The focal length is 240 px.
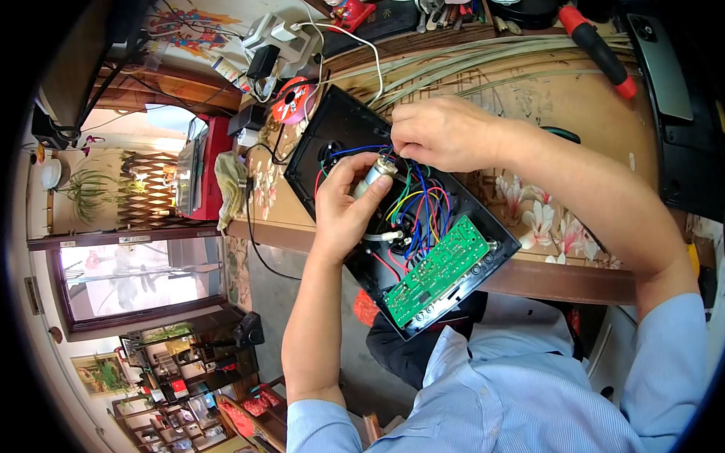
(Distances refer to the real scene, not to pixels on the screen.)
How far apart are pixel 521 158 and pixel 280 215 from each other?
439 millimetres

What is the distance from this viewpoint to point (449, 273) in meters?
0.234

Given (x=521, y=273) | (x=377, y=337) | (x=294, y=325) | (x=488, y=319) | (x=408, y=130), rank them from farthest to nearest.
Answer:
(x=377, y=337) > (x=488, y=319) > (x=294, y=325) > (x=521, y=273) > (x=408, y=130)

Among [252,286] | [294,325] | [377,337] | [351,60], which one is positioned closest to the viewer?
[294,325]

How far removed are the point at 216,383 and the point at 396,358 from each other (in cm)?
231.4

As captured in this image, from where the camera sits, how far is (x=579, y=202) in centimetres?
14.1

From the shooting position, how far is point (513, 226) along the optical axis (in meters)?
0.247

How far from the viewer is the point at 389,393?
112.9 centimetres

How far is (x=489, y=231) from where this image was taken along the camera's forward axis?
23.6cm

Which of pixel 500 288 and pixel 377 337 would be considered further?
pixel 377 337

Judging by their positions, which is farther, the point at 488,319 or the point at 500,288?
the point at 488,319

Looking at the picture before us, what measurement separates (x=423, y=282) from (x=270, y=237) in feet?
1.199

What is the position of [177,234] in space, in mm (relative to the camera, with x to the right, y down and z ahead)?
(-1373, 53, 1382)

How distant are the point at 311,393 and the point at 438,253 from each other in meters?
0.248

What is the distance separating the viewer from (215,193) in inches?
22.94

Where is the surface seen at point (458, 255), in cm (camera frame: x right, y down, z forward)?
(9.8, 2.9, 22.9)

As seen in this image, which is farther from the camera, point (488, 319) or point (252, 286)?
point (252, 286)

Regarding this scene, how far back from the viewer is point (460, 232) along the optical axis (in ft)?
0.754

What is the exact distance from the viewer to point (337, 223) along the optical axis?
267 millimetres

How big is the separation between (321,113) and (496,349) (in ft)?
1.629

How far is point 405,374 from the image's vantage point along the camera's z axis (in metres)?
0.542

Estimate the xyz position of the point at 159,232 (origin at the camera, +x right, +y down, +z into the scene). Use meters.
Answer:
(-1.675, 0.045, 1.440)

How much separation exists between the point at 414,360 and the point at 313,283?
0.400 meters
